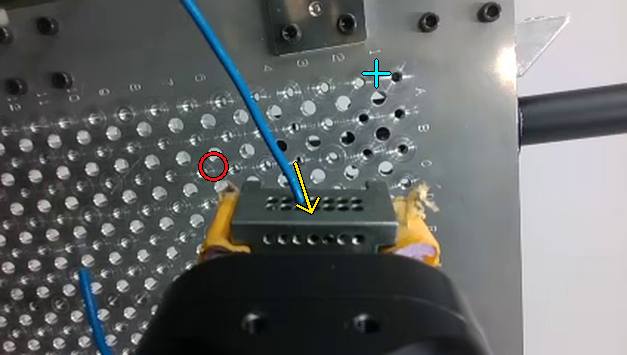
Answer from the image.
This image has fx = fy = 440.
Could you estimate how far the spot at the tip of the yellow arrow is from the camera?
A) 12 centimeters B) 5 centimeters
A
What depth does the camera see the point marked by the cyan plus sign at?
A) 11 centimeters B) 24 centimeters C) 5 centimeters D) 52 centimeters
B
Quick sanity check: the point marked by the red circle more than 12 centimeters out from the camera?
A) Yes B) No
A
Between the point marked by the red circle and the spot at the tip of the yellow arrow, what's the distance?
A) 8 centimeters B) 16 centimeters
B
